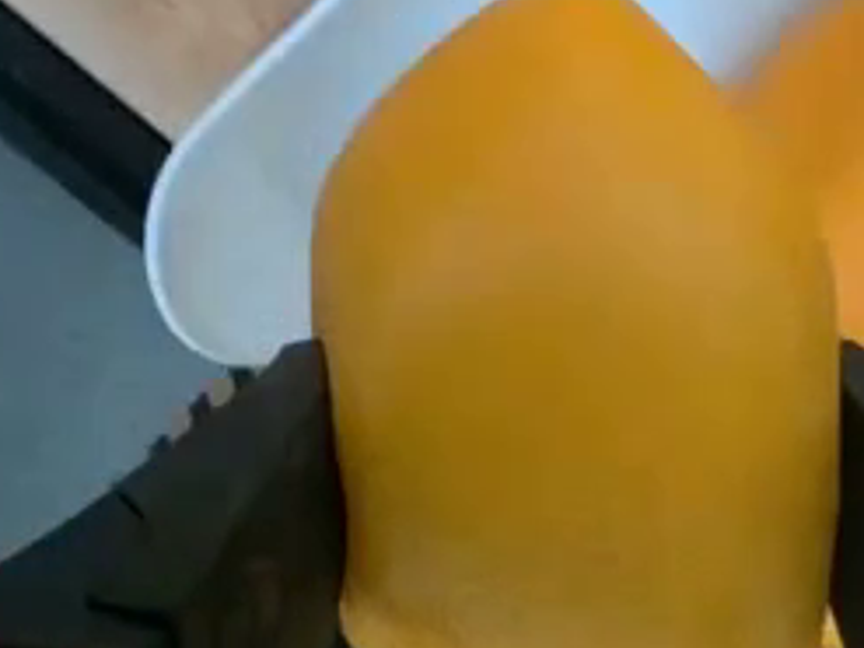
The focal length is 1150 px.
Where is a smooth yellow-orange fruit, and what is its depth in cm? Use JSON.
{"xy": [571, 295], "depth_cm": 8.7}
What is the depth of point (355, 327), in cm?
9.1
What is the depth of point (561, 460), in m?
0.088
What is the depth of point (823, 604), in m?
0.098
